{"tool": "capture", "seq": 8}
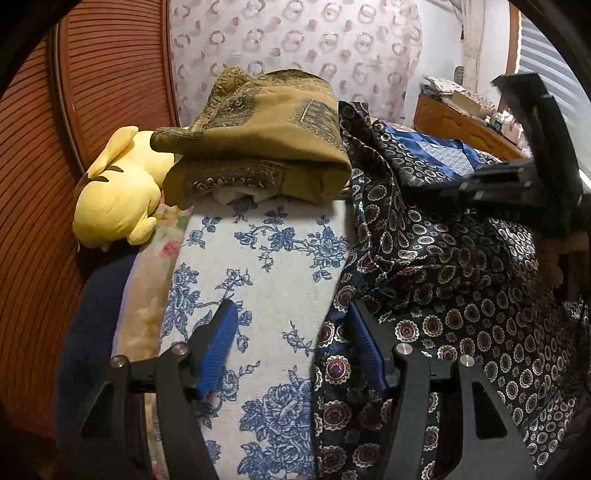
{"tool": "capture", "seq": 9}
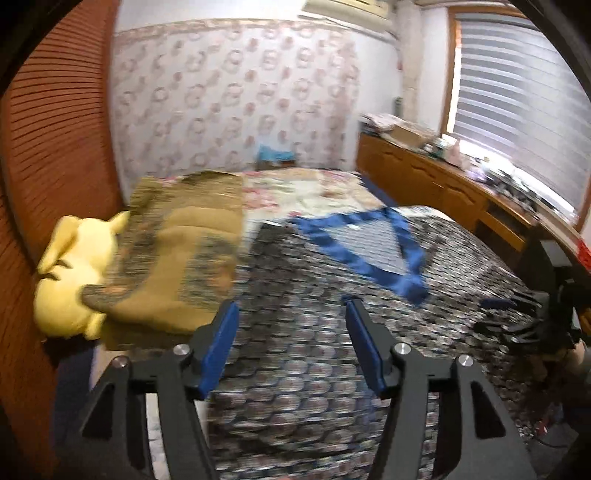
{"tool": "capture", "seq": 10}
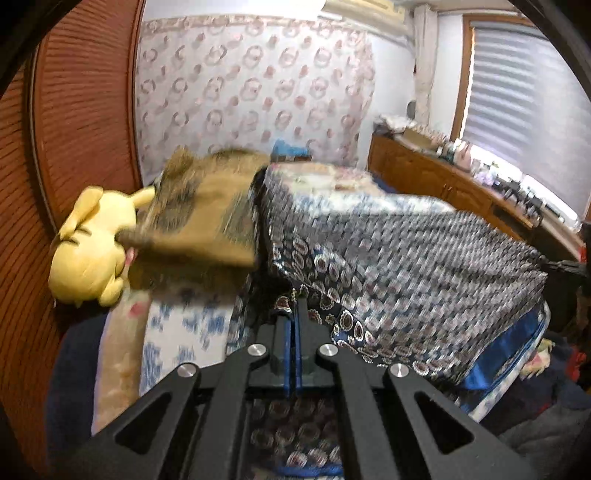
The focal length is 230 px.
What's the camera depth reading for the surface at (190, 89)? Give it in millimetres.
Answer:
1447 mm
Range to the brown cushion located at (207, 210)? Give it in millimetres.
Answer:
250 mm
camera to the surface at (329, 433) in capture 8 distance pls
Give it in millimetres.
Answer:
78 mm
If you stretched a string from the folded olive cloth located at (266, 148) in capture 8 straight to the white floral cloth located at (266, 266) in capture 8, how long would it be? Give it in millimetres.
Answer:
86 mm
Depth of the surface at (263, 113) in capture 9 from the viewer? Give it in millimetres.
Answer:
1728 mm
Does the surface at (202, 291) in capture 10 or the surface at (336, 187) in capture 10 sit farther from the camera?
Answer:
the surface at (336, 187) in capture 10
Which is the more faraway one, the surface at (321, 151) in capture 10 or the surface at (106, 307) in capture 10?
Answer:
the surface at (321, 151) in capture 10
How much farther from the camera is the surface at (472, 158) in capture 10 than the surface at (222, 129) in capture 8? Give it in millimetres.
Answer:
1083 mm
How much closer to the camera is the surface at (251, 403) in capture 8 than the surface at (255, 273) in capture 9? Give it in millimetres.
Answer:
172 mm
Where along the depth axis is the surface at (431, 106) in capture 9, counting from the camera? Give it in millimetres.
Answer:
1508 mm
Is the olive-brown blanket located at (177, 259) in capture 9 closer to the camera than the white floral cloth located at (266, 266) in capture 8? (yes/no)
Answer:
no
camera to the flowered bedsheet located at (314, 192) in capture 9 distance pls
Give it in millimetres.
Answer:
1178 mm
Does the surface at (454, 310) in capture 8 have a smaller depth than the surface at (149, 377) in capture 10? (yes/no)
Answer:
yes
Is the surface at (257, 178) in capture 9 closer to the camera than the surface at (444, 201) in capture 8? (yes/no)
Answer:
no
